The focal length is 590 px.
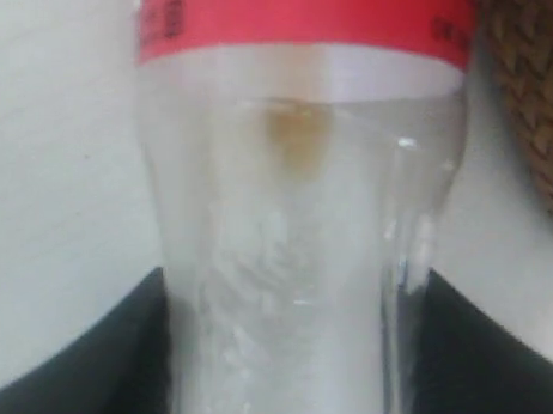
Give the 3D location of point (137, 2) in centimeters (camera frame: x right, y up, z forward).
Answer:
(-3.1, 4.6, 13.3)

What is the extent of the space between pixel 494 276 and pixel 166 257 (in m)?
0.094

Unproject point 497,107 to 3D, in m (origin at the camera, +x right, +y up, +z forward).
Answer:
(0.062, 0.028, 0.164)

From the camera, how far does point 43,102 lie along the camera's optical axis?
12.7 centimetres

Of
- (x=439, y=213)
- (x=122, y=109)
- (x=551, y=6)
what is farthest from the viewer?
(x=439, y=213)

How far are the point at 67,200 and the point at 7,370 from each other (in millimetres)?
37

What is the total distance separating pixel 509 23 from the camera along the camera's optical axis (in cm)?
12.4

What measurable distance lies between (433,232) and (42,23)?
10.8cm

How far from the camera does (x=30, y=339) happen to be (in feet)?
0.417

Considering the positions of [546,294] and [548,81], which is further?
[546,294]

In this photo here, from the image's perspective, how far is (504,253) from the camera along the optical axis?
0.169 meters

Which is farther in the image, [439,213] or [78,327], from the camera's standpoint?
[439,213]

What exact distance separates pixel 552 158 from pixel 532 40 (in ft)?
0.089

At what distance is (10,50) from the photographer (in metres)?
0.125

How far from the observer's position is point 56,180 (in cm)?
12.8

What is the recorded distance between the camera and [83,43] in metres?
0.129

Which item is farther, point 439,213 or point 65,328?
point 439,213

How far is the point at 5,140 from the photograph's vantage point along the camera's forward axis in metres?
0.125

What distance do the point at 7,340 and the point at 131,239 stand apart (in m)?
0.032

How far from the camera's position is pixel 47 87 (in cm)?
12.7

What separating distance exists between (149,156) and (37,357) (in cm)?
4.9

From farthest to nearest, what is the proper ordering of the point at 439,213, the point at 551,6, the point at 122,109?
the point at 439,213 → the point at 122,109 → the point at 551,6

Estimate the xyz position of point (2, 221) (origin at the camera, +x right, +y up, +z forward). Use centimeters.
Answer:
(-5.7, -0.3, 12.5)
